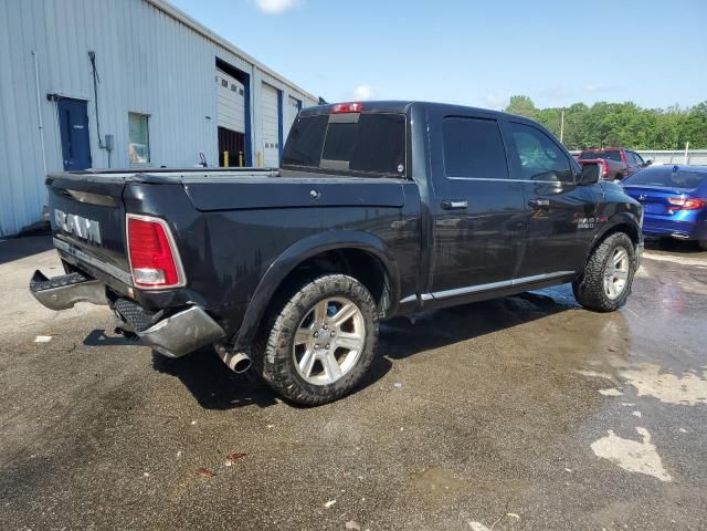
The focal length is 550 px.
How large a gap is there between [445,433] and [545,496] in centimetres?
70

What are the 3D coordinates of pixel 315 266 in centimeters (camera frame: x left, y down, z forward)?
(25, 0, 357)

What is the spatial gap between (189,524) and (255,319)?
108 centimetres

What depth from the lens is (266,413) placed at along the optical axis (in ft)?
11.2

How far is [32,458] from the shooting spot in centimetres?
286

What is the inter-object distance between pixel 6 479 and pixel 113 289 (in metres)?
1.11

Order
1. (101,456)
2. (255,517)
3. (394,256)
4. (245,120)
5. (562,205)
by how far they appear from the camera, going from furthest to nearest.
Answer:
(245,120), (562,205), (394,256), (101,456), (255,517)

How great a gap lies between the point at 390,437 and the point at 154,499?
50.9 inches

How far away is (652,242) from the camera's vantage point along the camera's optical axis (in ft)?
36.2

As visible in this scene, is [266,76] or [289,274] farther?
[266,76]

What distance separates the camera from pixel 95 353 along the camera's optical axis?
4.32 meters

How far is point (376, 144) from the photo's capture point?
4.08 m

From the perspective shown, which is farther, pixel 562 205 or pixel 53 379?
pixel 562 205

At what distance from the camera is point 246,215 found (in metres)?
2.93

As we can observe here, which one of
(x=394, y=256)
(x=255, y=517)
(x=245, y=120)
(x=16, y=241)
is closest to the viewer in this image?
(x=255, y=517)

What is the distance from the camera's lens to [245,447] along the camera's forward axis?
119 inches

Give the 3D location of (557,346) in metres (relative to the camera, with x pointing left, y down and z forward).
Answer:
(-1.77, 0.70, 4.74)

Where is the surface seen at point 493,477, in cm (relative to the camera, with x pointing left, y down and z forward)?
(-71, 108, 279)

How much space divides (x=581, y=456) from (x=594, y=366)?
1.48m

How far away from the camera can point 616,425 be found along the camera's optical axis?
3.37 metres

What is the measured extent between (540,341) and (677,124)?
8045cm

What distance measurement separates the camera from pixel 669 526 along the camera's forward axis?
244 cm

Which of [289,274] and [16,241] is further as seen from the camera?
[16,241]
